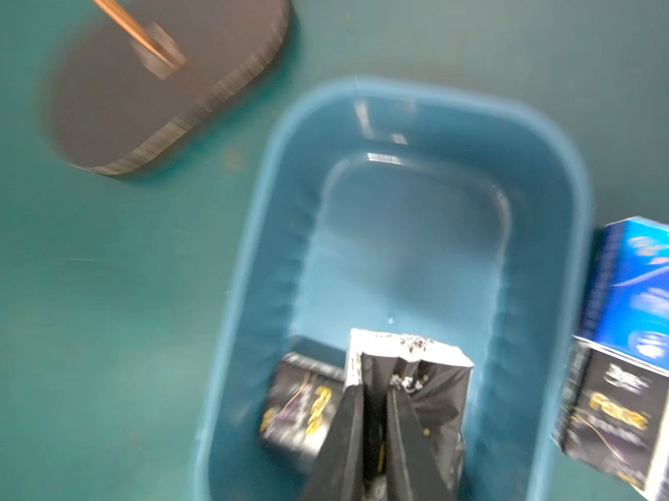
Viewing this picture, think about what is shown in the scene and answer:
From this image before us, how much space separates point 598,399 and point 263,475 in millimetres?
207

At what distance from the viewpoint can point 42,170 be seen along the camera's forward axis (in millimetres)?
285

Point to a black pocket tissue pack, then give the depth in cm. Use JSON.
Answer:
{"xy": [436, 390], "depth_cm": 8.9}

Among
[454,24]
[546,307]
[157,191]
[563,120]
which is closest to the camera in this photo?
[546,307]

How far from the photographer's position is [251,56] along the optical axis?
229 millimetres

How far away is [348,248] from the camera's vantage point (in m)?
0.21

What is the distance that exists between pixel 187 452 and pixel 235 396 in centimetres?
10.8

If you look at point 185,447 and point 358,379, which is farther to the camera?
point 185,447

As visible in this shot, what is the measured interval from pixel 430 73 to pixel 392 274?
0.495 feet

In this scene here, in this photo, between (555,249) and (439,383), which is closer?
(439,383)

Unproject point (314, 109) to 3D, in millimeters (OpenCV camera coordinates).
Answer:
(-10, -76, 163)

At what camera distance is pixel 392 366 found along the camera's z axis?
9.0cm

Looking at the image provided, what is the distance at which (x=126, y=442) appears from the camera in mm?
241

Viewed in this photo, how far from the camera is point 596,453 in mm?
152

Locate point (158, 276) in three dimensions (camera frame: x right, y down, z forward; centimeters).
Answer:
(-14.3, 2.0, 24.9)

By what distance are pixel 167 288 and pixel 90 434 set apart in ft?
0.41

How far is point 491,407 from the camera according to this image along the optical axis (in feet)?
0.55

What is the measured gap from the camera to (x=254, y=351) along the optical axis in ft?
0.58
